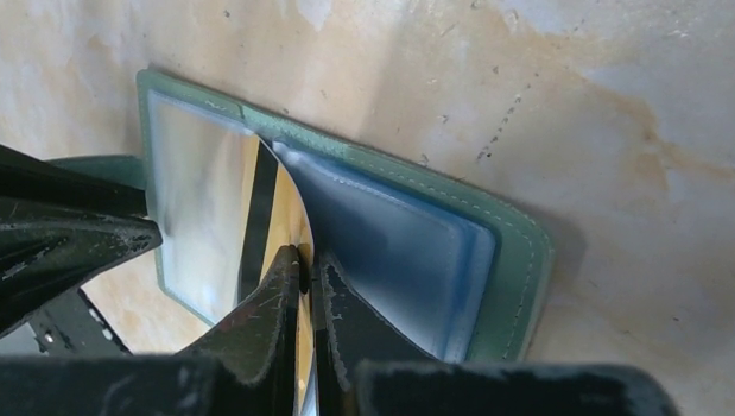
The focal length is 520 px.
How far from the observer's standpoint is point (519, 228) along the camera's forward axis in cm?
11.6

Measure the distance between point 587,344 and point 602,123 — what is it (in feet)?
0.161

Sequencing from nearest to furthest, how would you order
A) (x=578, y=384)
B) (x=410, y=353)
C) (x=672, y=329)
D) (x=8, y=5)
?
(x=578, y=384) → (x=410, y=353) → (x=672, y=329) → (x=8, y=5)

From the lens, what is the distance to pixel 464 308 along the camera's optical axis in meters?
0.128

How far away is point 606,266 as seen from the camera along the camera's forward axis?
0.109m

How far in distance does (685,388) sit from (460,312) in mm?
47

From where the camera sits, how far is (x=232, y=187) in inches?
6.75

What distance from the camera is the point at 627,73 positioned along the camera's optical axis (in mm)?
94

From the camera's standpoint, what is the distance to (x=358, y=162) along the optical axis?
13.8cm

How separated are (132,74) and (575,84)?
0.168m

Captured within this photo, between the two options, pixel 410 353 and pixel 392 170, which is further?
pixel 392 170

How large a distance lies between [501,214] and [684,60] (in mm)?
45

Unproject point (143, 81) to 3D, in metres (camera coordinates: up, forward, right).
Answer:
(0.049, 0.189, -0.087)

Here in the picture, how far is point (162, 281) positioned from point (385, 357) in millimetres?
179

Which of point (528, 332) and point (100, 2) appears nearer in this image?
point (528, 332)

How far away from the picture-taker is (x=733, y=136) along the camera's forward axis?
0.088 meters

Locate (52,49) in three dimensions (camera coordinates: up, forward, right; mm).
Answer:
(78, 237, -156)

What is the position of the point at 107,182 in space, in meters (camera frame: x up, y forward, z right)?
(0.010, 0.201, -0.107)

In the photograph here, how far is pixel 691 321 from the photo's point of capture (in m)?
0.103

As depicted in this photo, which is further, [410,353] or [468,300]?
[468,300]

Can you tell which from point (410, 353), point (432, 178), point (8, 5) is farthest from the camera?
point (8, 5)

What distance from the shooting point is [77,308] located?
332 mm
